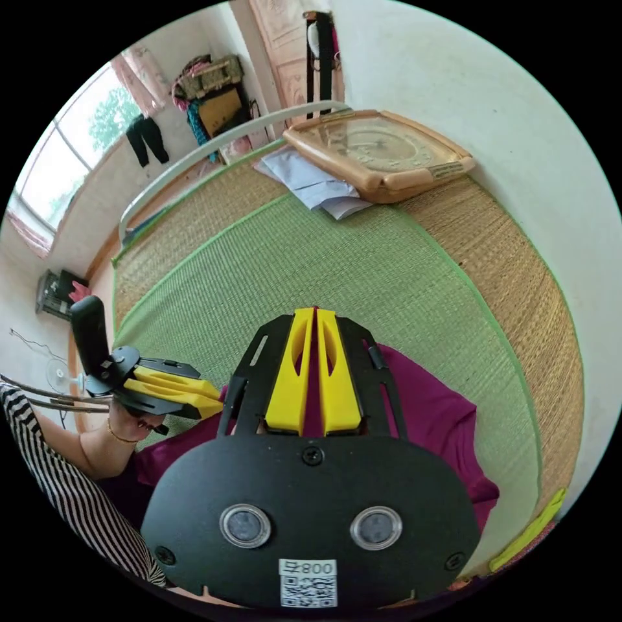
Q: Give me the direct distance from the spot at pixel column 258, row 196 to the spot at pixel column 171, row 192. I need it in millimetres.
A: 2288
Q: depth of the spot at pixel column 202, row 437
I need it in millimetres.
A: 203
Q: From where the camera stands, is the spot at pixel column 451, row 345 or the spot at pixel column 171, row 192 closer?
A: spot at pixel column 451, row 345
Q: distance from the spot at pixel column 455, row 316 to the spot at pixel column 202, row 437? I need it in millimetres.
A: 401
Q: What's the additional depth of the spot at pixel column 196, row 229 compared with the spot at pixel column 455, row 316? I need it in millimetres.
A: 117
